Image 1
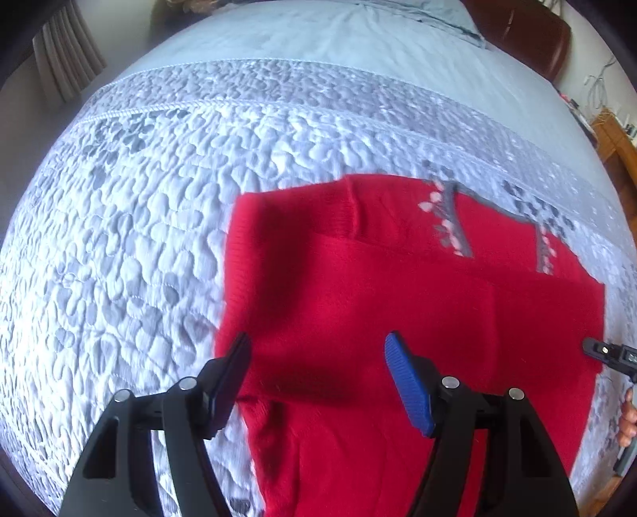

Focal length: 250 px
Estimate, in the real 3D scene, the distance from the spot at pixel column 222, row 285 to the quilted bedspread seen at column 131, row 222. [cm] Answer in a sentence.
The actual distance between the spot at pixel column 222, row 285 and the quilted bedspread seen at column 131, row 222 is close to 11.2cm.
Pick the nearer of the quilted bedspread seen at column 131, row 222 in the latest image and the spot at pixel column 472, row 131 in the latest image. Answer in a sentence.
Of the two, the quilted bedspread seen at column 131, row 222 in the latest image and the spot at pixel column 472, row 131 in the latest image, the one nearest the camera is the quilted bedspread seen at column 131, row 222 in the latest image.
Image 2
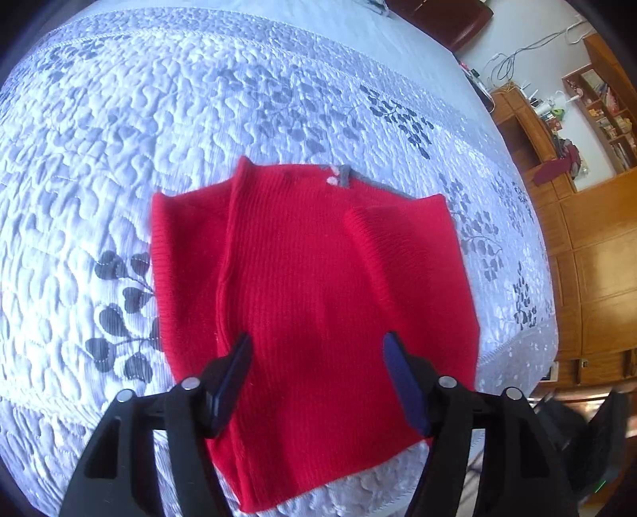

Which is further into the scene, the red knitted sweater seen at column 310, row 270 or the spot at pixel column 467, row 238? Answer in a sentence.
Out of the red knitted sweater seen at column 310, row 270 and the spot at pixel column 467, row 238, the one further from the camera is the spot at pixel column 467, row 238.
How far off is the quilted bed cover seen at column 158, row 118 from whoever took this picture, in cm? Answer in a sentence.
The quilted bed cover seen at column 158, row 118 has a depth from the camera of 17.2cm.
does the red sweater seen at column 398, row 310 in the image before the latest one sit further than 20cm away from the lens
No
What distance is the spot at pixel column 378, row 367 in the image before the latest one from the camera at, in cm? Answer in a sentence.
Along the camera's viewing axis, the spot at pixel column 378, row 367 in the image before the latest one is 14.7cm out.
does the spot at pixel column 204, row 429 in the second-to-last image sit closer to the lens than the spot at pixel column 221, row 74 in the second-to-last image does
Yes
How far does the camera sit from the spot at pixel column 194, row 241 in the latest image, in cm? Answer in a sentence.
The spot at pixel column 194, row 241 in the latest image appears at a camera distance of 15.5cm.
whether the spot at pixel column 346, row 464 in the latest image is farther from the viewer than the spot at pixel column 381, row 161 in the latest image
No
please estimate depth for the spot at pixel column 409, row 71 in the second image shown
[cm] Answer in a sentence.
Looking through the camera, the spot at pixel column 409, row 71 in the second image shown is about 48.5cm away.
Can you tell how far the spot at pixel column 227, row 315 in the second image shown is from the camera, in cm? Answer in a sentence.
Looking through the camera, the spot at pixel column 227, row 315 in the second image shown is about 14.8cm away.
